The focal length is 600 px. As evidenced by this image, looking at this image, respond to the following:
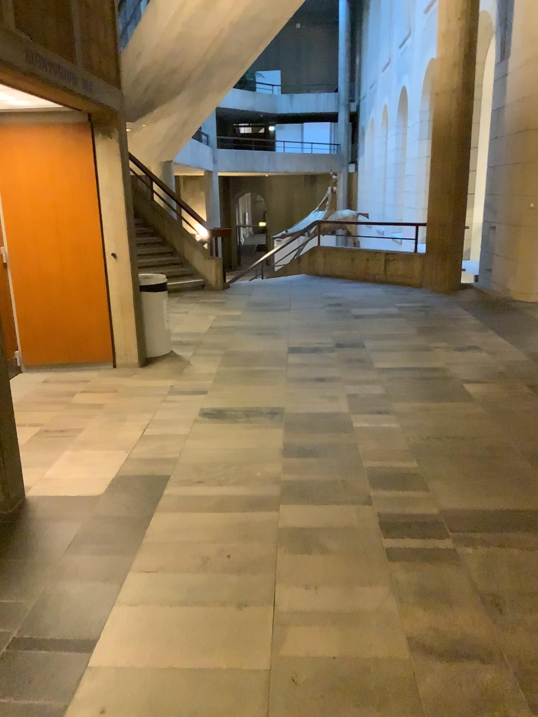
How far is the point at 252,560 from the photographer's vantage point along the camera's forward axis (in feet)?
8.03

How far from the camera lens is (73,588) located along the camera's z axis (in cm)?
229

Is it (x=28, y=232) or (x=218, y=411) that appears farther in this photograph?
(x=28, y=232)

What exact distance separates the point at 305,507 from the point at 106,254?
300 centimetres

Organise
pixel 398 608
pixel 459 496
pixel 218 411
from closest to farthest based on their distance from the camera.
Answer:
pixel 398 608, pixel 459 496, pixel 218 411

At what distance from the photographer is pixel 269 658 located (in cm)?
194

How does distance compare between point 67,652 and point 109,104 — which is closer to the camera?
point 67,652

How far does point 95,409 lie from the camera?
416 centimetres

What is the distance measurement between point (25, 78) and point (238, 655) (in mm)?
3169

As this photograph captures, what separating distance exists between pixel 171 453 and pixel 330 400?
4.30 feet

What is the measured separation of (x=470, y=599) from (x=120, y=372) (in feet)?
11.5

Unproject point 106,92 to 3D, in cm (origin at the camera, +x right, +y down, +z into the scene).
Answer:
(-113, -182, 418)

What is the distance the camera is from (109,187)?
4844mm

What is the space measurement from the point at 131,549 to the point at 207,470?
0.78m

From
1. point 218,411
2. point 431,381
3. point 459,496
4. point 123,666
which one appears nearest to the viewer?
point 123,666

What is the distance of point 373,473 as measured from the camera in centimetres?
318

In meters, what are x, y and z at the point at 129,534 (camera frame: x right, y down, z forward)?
(-0.62, 0.82, 2.65)

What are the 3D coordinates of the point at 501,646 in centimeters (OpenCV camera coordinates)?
(77, 98, 196)

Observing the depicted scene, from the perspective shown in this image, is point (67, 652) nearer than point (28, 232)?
Yes

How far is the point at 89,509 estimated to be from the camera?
2859 mm

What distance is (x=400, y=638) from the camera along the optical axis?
2.00 m

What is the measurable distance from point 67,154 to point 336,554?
383 centimetres

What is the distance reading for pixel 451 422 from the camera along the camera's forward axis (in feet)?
12.6
